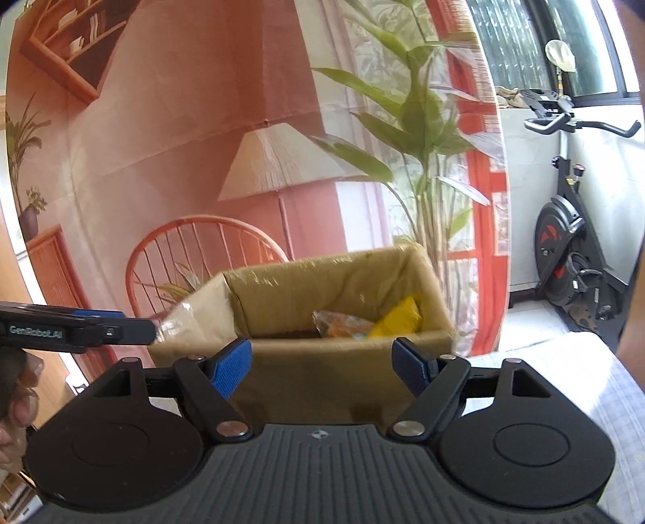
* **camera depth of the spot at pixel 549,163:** 47.1 inches
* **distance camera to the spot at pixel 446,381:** 2.9 inches
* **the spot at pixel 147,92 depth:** 18.3 inches
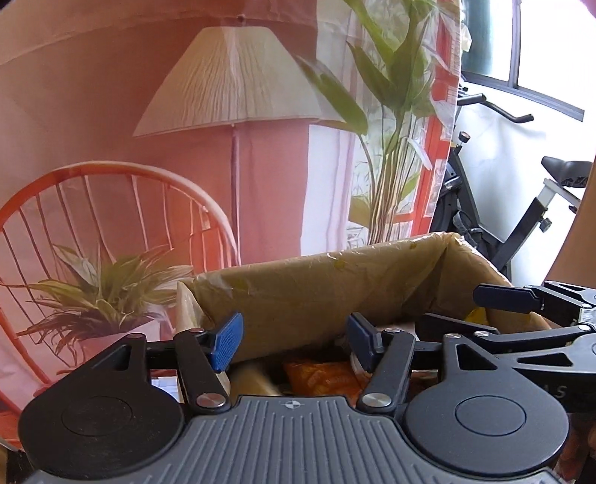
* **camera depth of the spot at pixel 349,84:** 14.0 inches
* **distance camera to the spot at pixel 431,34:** 14.5 inches
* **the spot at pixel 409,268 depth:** 11.3 inches
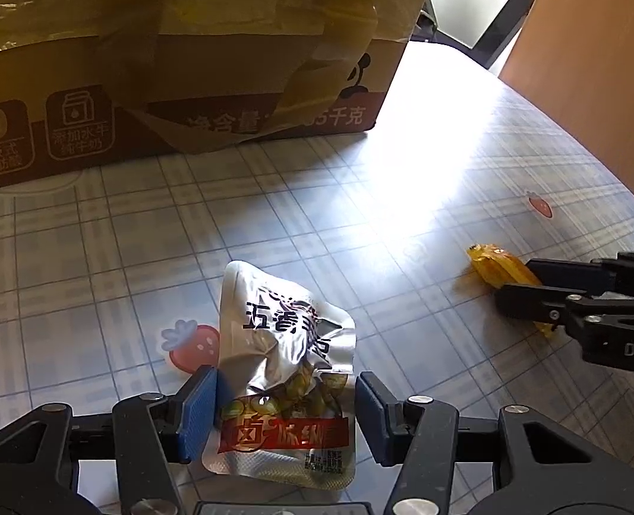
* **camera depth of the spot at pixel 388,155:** 12.4 inches
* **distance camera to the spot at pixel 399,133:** 13.5 inches
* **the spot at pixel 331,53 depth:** 9.6 inches
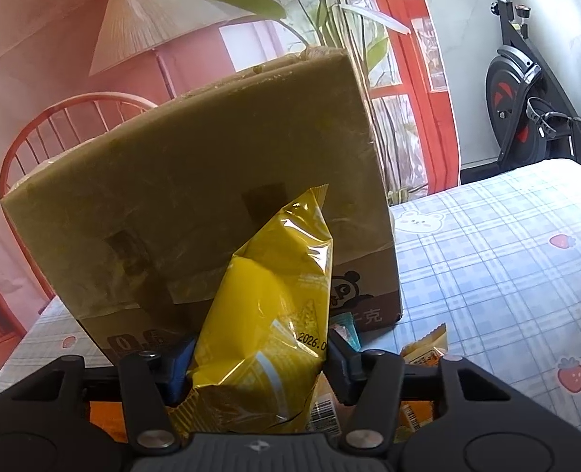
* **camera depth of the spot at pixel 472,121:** 57.6 inches
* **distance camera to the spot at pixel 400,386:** 3.0 inches
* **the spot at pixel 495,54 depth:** 50.7 inches
